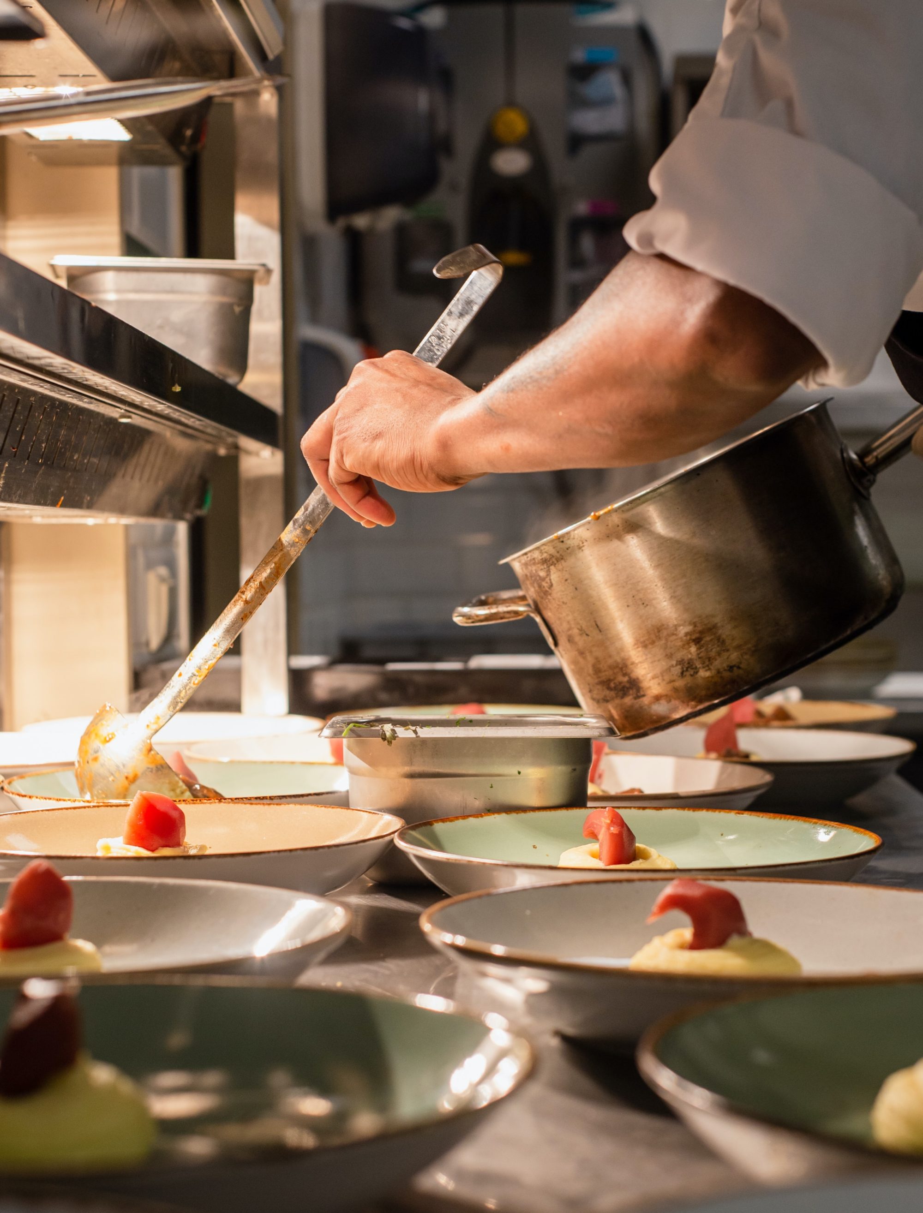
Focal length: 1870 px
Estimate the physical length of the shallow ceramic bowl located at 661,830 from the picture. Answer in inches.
9.8 in
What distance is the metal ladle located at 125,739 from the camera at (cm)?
108.2 cm
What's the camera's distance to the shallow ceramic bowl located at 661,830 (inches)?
40.0 in
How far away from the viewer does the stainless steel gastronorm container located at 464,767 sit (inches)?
40.0 in
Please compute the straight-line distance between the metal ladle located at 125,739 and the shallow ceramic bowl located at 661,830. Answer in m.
0.313 m
